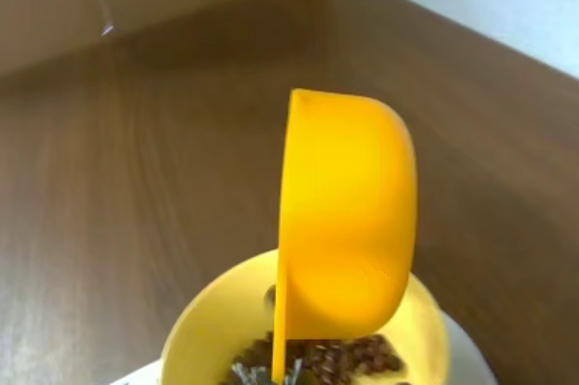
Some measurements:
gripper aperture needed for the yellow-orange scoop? 1.1 inches.
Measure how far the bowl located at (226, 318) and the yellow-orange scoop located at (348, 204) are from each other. 6.2 inches.
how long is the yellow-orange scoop 2.2 inches.
